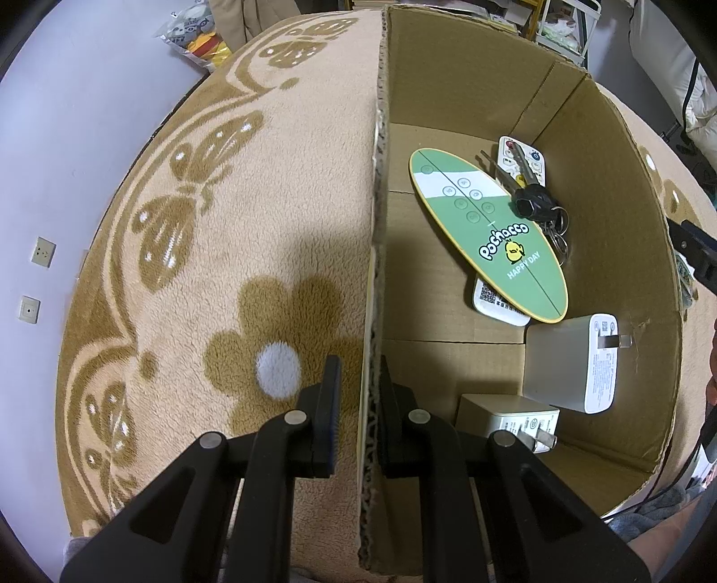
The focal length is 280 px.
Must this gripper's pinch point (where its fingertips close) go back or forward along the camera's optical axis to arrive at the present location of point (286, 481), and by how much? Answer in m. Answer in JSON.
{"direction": "back", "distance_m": 0.076}

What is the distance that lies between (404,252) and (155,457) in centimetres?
25.4

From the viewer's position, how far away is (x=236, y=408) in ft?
0.528

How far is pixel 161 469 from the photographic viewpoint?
0.150 metres

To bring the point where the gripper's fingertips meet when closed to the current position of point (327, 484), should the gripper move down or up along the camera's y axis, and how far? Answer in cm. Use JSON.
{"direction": "down", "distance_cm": 8.8}

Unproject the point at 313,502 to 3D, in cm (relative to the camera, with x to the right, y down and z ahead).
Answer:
(-2.8, 14.0, 14.4)

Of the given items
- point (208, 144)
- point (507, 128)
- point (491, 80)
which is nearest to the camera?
point (491, 80)

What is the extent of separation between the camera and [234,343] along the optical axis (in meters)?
0.171

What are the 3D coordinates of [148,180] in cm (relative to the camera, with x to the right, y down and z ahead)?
(-23.2, -12.7, 22.8)

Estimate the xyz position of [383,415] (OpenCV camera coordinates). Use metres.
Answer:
(0.009, 0.038, 0.080)

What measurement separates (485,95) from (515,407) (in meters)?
0.204

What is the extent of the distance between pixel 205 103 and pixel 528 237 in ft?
1.244

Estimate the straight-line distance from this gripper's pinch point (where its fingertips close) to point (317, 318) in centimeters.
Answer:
5.1

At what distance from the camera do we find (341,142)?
202 mm

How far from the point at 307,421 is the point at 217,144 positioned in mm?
269

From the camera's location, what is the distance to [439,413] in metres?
0.152

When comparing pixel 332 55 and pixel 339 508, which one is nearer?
pixel 339 508

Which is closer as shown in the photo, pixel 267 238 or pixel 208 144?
pixel 267 238

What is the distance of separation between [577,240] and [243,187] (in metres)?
0.254

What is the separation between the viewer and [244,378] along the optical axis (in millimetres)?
166

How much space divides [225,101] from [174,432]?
34.7 centimetres

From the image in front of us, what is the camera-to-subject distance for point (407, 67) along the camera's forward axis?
0.136 meters

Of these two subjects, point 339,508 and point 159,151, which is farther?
point 159,151

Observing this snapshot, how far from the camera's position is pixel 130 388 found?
169 millimetres

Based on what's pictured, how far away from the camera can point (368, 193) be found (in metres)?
0.188

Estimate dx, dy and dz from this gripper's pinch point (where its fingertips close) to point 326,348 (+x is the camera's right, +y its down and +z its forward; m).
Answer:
(-0.017, -0.001, 0.036)

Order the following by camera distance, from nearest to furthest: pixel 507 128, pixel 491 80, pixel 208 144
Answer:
pixel 491 80, pixel 507 128, pixel 208 144
